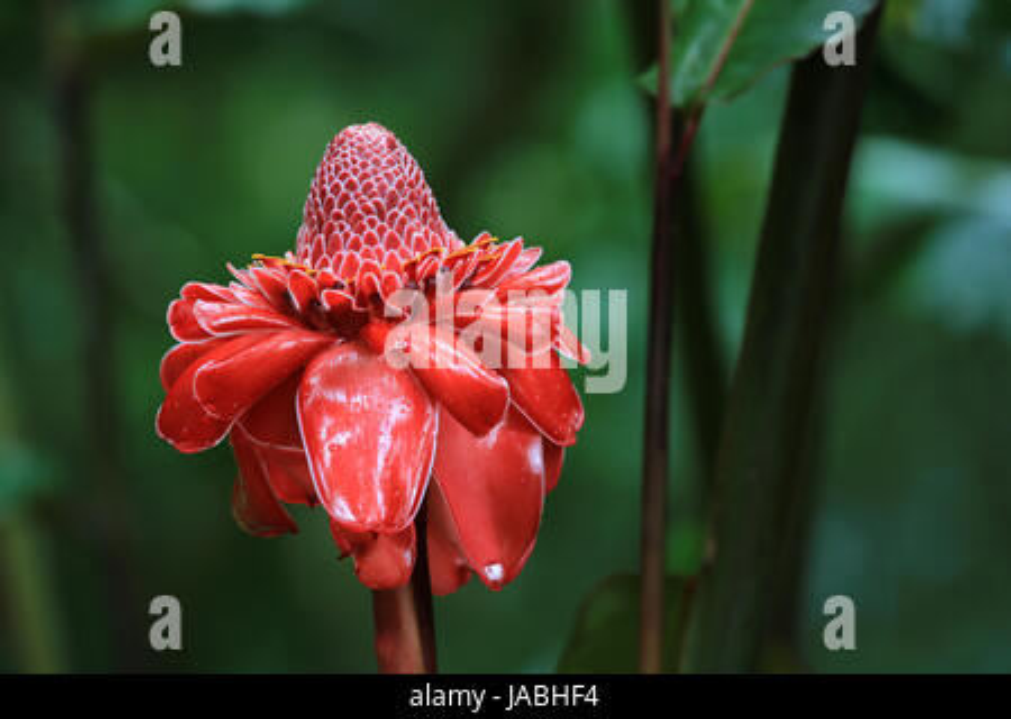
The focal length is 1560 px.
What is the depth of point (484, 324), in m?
0.453
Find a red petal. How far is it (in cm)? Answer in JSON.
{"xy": [367, 437], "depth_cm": 43.7}
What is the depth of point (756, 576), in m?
0.544
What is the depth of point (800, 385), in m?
0.537
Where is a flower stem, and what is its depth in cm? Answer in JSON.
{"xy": [407, 619], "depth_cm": 47.2}
